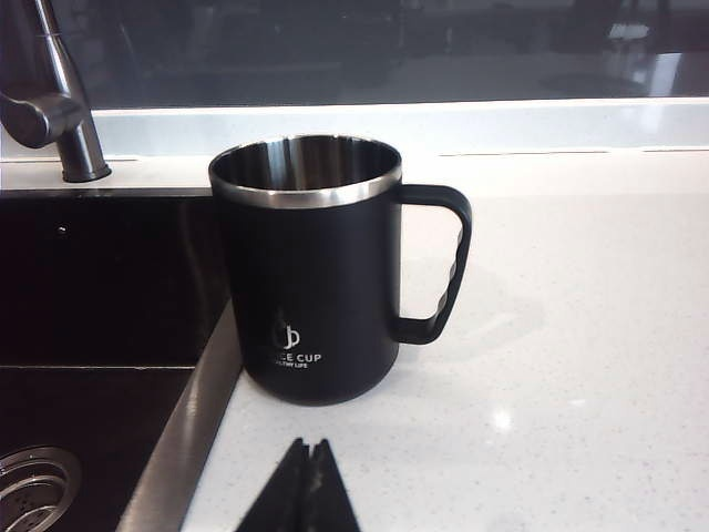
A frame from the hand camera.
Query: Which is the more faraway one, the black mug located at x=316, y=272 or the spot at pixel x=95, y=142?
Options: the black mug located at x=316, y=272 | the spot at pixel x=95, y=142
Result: the spot at pixel x=95, y=142
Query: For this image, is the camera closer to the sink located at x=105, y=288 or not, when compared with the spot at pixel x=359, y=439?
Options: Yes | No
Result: No
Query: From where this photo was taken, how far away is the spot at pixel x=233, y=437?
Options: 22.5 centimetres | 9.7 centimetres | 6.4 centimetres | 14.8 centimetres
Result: 22.5 centimetres
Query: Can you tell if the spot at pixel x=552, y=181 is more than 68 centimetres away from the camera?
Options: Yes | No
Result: No
